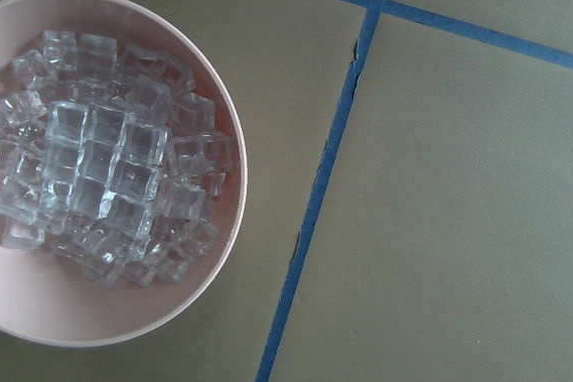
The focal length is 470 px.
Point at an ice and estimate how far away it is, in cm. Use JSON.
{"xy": [19, 235], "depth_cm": 31.3}
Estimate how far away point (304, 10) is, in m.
0.34
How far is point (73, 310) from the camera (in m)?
0.30
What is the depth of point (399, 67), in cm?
34.5
